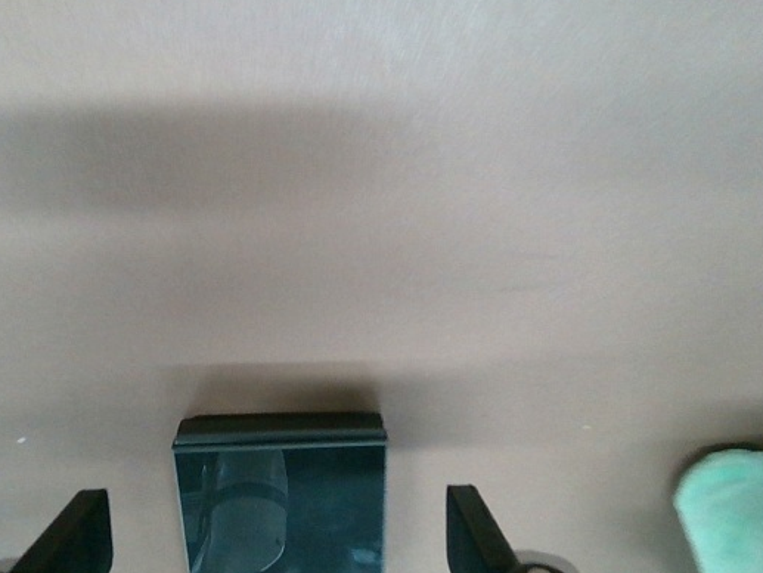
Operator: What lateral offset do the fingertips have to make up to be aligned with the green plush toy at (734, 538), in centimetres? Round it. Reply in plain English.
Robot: Should be 15 cm to the right.
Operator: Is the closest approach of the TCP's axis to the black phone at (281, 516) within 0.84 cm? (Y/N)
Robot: N
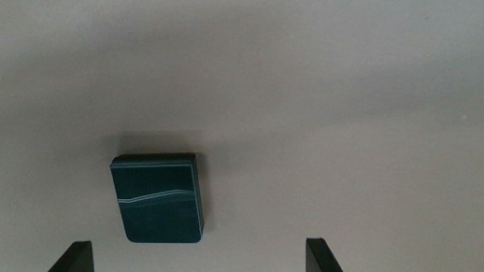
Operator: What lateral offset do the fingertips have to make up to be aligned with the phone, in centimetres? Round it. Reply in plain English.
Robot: Should be 4 cm to the left.
